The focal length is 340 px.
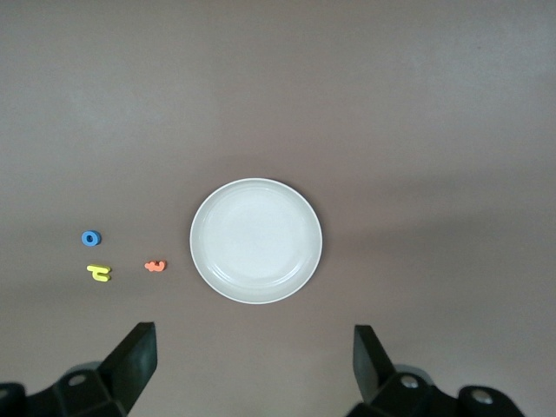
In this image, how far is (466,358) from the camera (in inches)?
22.64

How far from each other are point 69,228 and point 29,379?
0.30 meters

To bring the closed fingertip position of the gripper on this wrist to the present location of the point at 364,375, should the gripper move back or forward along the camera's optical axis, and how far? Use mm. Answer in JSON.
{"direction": "back", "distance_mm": 35}

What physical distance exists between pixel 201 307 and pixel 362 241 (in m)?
0.28

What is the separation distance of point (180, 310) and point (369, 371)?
1.614 ft

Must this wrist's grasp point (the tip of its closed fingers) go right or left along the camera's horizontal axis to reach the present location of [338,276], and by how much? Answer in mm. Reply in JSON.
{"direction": "right", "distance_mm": 105}

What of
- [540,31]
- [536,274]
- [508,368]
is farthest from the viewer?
[508,368]

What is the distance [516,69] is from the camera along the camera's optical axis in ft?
1.55

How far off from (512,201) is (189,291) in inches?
20.79

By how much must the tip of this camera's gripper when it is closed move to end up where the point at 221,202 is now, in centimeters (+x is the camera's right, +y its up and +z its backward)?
(-7.8, 7.0, -34.5)

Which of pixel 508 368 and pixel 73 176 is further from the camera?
pixel 508 368

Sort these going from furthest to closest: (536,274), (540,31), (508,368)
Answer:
(508,368)
(536,274)
(540,31)

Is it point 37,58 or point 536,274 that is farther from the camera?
point 536,274

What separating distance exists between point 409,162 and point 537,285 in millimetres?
302

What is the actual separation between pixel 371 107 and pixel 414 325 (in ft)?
1.19

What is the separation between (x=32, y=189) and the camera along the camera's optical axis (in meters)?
0.51

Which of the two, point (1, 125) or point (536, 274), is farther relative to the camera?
point (536, 274)

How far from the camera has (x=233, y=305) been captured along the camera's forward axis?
555 mm

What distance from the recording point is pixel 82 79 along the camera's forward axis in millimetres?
474

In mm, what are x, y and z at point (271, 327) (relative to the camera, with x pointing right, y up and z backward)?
(-15, -197, -564)

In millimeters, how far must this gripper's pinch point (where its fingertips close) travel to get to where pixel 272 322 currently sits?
419

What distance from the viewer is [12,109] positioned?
0.48 m

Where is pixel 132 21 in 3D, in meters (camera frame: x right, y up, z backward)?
(-0.203, 0.259, -0.458)

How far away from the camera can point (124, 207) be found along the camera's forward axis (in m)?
0.52

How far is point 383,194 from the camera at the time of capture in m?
0.51

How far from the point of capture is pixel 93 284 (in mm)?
547

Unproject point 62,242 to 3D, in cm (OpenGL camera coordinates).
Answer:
(-34.7, -5.2, -53.0)
